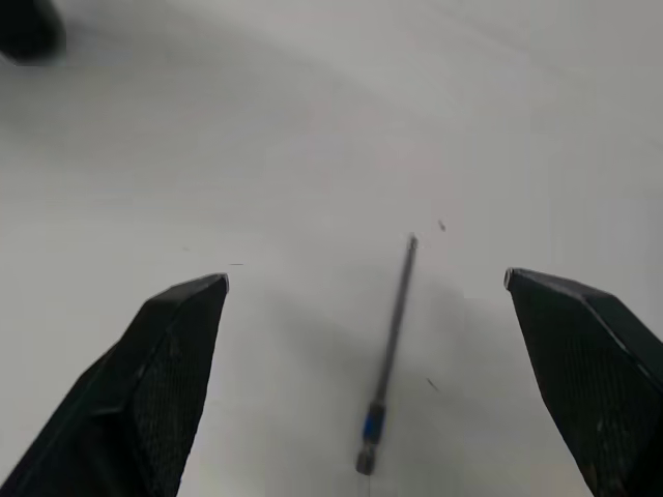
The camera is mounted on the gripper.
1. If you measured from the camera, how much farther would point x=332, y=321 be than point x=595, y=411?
100 mm.
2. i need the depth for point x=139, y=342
64 mm.
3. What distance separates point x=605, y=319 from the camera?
67 mm.
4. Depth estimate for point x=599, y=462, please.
67 mm.
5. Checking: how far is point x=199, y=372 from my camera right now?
82 mm.
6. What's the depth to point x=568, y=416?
76 mm.
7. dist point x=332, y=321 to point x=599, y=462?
110 mm.
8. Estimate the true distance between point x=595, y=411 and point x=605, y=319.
16 mm.
